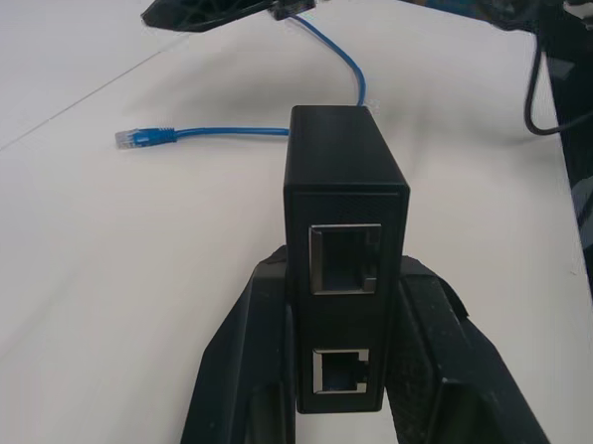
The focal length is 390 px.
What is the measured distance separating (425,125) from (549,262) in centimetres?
13.8

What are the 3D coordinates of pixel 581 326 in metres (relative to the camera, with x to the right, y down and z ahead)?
(0.150, 0.055, 0.201)

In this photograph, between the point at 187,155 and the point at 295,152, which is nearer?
the point at 295,152

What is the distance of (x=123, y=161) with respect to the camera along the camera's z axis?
24.6 cm

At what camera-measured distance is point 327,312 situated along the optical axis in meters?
0.071

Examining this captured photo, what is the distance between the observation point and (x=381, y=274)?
2.70 inches

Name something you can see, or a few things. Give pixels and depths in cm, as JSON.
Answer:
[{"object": "small black box", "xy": [345, 237], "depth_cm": 6.7}]

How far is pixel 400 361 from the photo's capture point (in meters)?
0.071

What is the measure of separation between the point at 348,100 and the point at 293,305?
279 millimetres

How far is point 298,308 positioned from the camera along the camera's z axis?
7.1 centimetres

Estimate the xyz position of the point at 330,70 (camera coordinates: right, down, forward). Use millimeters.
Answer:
(31, -138, 355)

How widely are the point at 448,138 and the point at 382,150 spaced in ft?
0.821

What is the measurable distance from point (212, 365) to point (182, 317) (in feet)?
0.405

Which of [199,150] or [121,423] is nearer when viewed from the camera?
[121,423]

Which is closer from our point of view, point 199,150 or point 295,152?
point 295,152

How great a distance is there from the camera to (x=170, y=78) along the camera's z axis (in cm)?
31.5

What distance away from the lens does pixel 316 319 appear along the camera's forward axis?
72 mm

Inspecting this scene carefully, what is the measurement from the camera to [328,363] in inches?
3.04
